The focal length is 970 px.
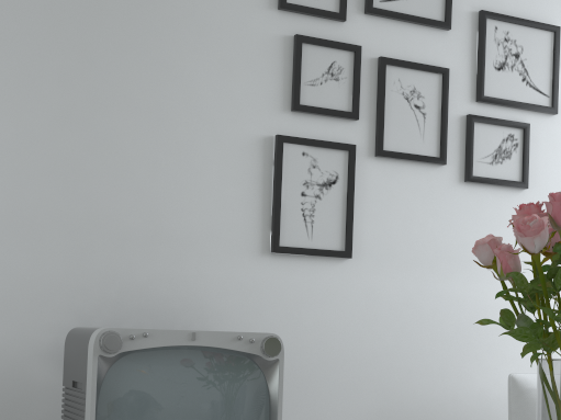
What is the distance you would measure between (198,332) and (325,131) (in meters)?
0.83

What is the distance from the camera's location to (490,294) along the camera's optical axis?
110 inches

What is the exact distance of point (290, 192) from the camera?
2538mm

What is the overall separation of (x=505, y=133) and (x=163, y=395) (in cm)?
140

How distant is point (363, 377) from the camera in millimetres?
2588

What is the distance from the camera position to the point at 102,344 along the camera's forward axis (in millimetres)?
1892

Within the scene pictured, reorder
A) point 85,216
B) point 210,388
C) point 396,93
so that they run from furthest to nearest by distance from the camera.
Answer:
point 396,93 > point 85,216 > point 210,388

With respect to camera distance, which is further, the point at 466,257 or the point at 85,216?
the point at 466,257

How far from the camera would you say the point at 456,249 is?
2.75 m

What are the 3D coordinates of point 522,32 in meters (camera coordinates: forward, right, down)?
(2.91, 0.71, -0.52)

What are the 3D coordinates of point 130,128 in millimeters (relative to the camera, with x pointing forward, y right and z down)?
(2387, -364, -195)

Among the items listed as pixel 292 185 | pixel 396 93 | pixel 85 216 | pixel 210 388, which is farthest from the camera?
pixel 396 93

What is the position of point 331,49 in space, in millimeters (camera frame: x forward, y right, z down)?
(2633, 135, -425)

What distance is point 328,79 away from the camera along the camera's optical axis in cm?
262

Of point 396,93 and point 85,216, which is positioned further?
point 396,93

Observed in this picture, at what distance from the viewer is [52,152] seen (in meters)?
2.30

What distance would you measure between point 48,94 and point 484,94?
49.1 inches

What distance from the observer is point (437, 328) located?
8.87 feet

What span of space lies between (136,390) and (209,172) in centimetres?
70

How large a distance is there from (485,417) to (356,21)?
1.17 m

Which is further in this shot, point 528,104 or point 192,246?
point 528,104

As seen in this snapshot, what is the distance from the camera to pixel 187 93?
2.46 meters

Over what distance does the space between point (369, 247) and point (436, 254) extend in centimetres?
22
